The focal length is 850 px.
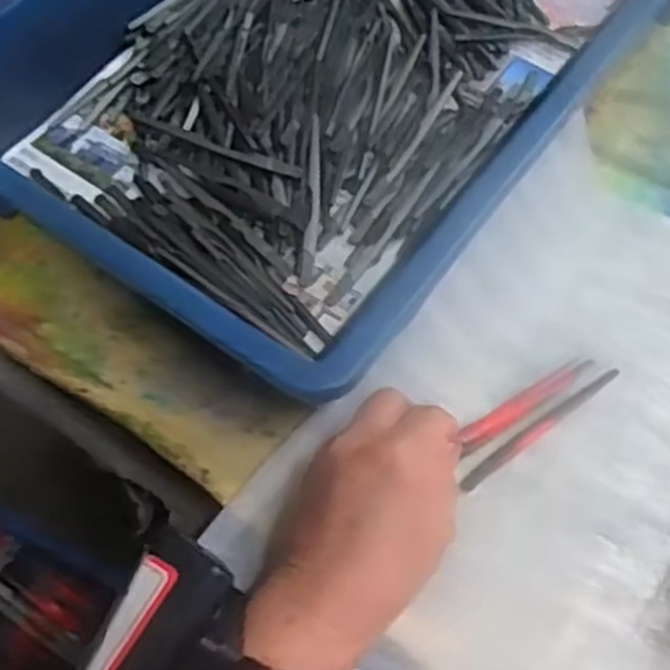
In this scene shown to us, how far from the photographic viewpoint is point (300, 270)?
0.47m

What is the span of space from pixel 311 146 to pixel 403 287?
0.459ft

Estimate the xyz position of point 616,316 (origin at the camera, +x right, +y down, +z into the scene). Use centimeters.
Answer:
(15.3, -0.9, 44.1)

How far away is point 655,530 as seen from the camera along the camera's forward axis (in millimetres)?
386

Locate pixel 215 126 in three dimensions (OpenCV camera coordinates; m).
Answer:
(-0.065, -0.118, 0.502)

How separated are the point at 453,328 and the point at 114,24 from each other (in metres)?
0.28

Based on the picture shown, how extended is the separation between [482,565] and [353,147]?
247mm

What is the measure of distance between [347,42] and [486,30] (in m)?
0.09

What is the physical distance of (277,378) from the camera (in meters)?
0.37

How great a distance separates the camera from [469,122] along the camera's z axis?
50.0cm

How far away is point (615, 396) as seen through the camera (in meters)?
0.42

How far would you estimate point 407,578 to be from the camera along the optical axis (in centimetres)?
33.4

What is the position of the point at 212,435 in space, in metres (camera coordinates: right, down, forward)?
(-0.058, 0.051, 0.432)

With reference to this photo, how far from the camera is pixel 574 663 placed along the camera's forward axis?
0.36 m

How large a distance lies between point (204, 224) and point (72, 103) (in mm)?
132

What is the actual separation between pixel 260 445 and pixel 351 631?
12.9 centimetres

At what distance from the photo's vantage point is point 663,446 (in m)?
0.41

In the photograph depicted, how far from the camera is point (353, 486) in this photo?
33.2 cm
